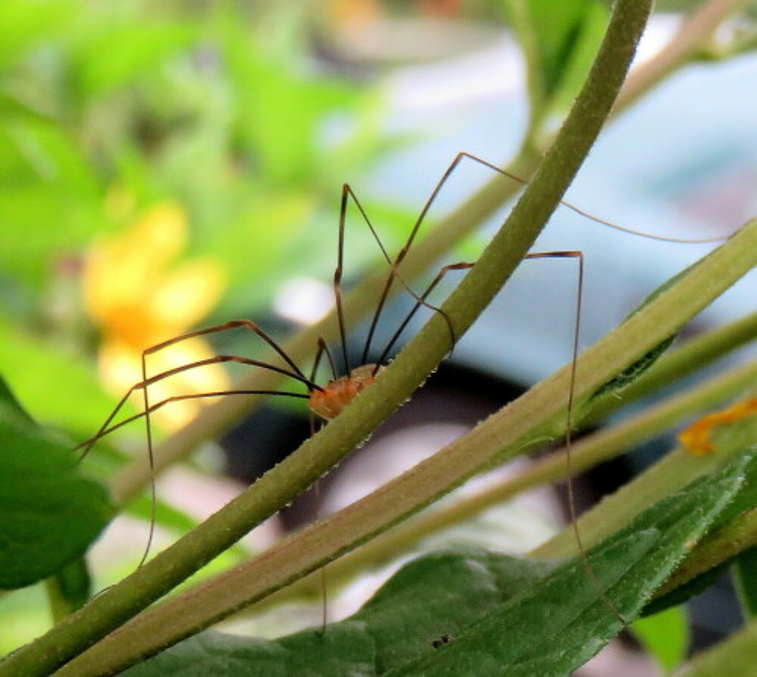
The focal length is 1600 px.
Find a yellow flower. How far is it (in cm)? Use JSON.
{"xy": [153, 309], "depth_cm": 37.5}
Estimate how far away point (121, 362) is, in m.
0.366
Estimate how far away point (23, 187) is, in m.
0.319
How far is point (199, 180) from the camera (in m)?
0.469
